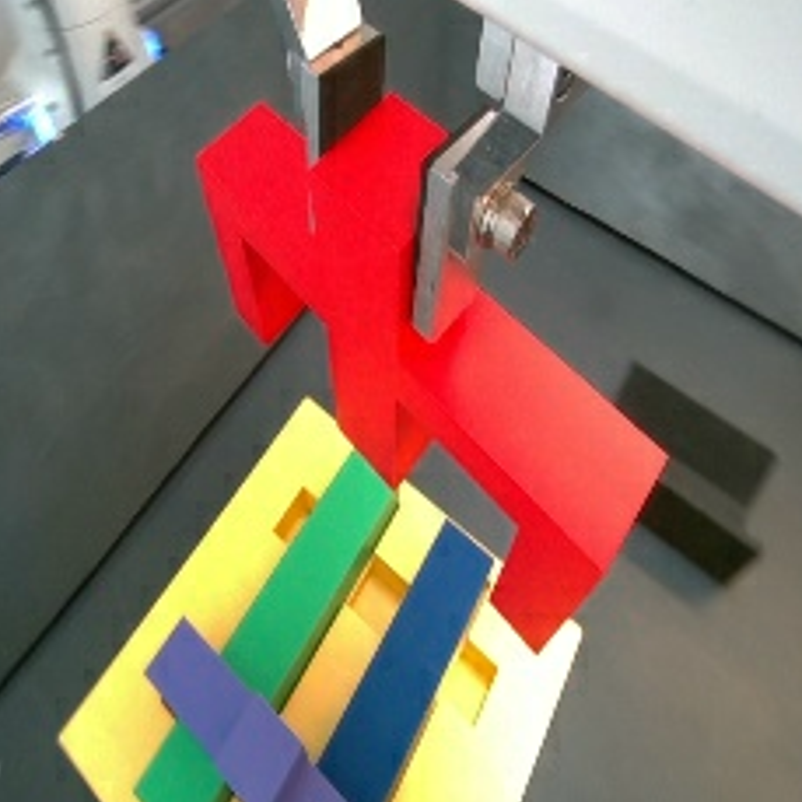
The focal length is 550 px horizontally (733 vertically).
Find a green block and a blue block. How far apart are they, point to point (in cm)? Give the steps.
Green block: at (292, 614), depth ≈ 32.8 cm
Blue block: at (372, 744), depth ≈ 29.6 cm
Offset across the image ≈ 6.3 cm
Depth offset = 32.8 − 29.6 = 3.2 cm
Straight-line distance = √(offset across the image² + depth offset²) = √(6.3² + 3.2²) = 7.1 cm
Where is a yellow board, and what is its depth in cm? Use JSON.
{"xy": [481, 740], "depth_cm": 32.1}
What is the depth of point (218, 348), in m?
0.481
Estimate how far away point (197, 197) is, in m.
0.471
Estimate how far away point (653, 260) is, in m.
0.578
